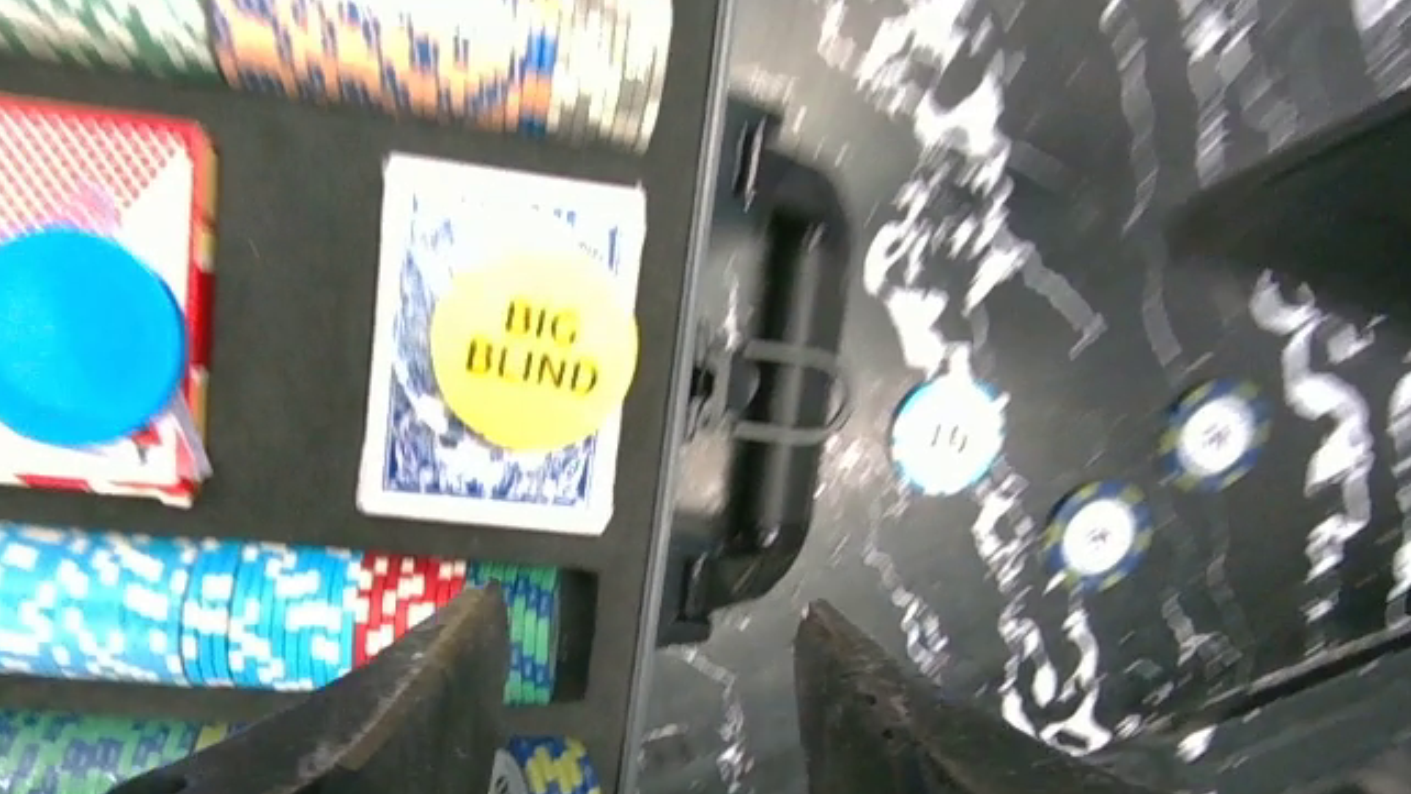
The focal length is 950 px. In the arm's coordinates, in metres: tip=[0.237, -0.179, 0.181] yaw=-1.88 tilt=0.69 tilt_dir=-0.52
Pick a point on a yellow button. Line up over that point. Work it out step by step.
Yellow button: at (530, 320)
Spot straight below the gripper: (581, 477)
Error right in the picture ≈ -0.012 m
Error up in the picture ≈ 0.042 m
Picture right, in the arm's axes = (cos(yaw), sin(yaw)) = (cos(-1.88), sin(-1.88)) = (-0.304, -0.953)
Picture up, in the arm's axes = (-sin(yaw), cos(yaw)) = (0.953, -0.304)
Move = error right * picture right + error up * picture up = -0.012 * (-0.304, -0.953) + 0.042 * (0.953, -0.304) = (0.044, -0.001) m
Target = tip + move = (0.237, -0.179) + (0.044, -0.001) = (0.281, -0.180) m
Distance to move = sqrt(0.044^2 + (-0.001)^2) = 0.044 m
Lined up before moving (within 0.02 m)? 0.044 >= 0.02, so no
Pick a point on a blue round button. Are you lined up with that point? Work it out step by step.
Blue round button: at (64, 313)
Spot straight below the gripper: (581, 477)
Error right in the picture ≈ -0.117 m
Error up in the picture ≈ 0.044 m
Picture right, in the arm's axes = (cos(yaw), sin(yaw)) = (cos(-1.88), sin(-1.88)) = (-0.304, -0.953)
Picture up, in the arm's axes = (-sin(yaw), cos(yaw)) = (0.953, -0.304)
Move = error right * picture right + error up * picture up = -0.117 * (-0.304, -0.953) + 0.044 * (0.953, -0.304) = (0.077, 0.098) m
Target = tip + move = (0.237, -0.179) + (0.077, 0.098) = (0.314, -0.081) m
Distance to move = sqrt(0.077^2 + 0.098^2) = 0.125 m
Lined up (within 0.02 m)? 0.125 >= 0.02, so no
